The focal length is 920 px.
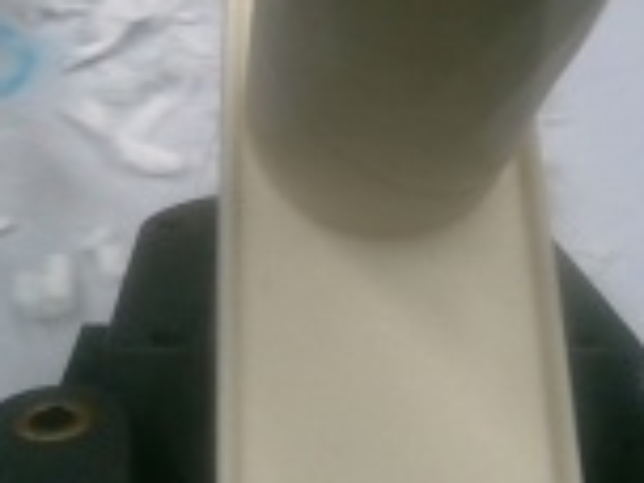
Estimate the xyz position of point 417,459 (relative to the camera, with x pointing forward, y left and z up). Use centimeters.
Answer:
(7.4, -0.7, -1.7)

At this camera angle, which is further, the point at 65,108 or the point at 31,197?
the point at 65,108

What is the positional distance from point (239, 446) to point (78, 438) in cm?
1.3

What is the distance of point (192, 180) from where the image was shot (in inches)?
11.00

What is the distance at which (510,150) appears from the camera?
0.09m

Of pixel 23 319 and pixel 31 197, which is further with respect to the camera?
pixel 31 197

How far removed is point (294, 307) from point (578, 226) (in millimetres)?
219

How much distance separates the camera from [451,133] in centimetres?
8.0

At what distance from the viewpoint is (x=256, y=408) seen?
0.08 m

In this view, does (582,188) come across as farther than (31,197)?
Yes

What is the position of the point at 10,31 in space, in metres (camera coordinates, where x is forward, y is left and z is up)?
(0.315, 0.109, 0.073)

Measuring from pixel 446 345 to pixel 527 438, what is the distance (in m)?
0.01

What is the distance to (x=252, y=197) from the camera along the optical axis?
88 millimetres

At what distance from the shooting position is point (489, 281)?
8.4 centimetres

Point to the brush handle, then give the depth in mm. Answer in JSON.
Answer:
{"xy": [404, 269], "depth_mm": 84}

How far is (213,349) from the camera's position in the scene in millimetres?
81

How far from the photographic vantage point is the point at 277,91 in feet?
0.28

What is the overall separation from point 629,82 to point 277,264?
277mm
